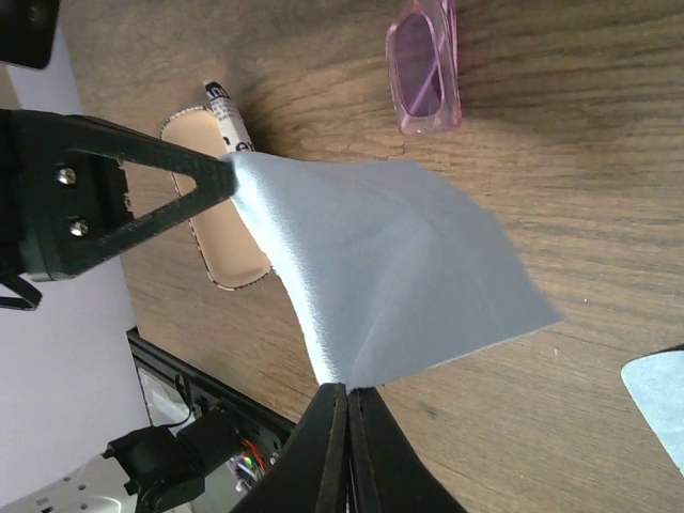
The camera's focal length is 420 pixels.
Which one is deeper in the image, the spot at (195, 250) or the spot at (575, 420)?
Answer: the spot at (195, 250)
i need the depth for the spot at (501, 37)
[m]
Answer: 0.210 m
Does the spot at (541, 87) lie farther from the camera than the spot at (410, 401)? Return a boolean.
Answer: false
I want the one farther from the camera, the spot at (285, 227) or the spot at (442, 369).
Answer: the spot at (442, 369)
What is the distance between the spot at (442, 369) and the spot at (410, 401), measured point to point, in m?
Answer: 0.048 m
Straight-line distance, the spot at (285, 227) to the spot at (575, 420), in m?
Answer: 0.213 m
distance from the spot at (501, 37) to the spot at (541, 87), in m?
Answer: 0.033 m
